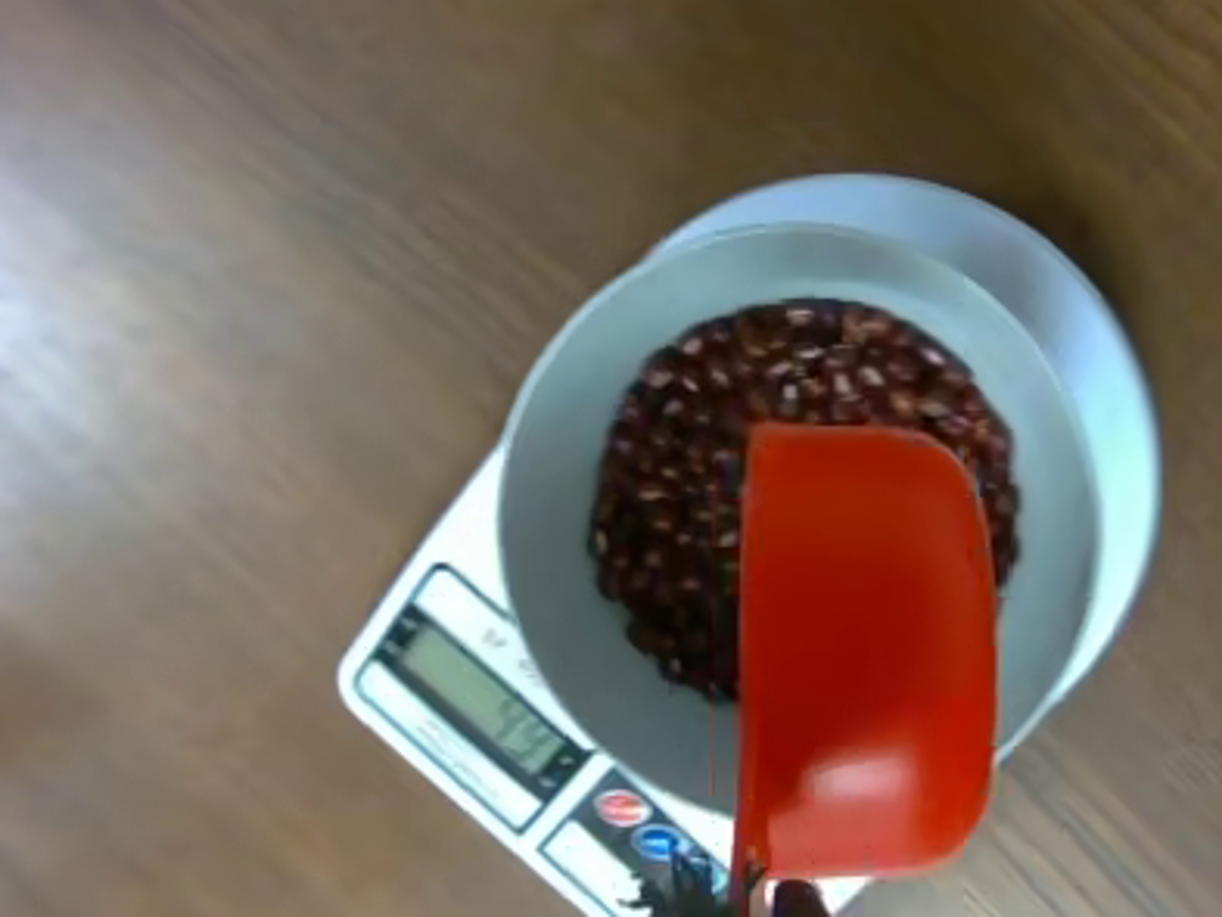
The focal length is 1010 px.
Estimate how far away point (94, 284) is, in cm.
30.3
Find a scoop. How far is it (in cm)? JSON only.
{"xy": [856, 651], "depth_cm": 9.8}
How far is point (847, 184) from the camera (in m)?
0.226
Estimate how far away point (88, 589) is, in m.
0.324
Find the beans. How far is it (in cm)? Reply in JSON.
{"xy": [666, 495], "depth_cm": 23.2}
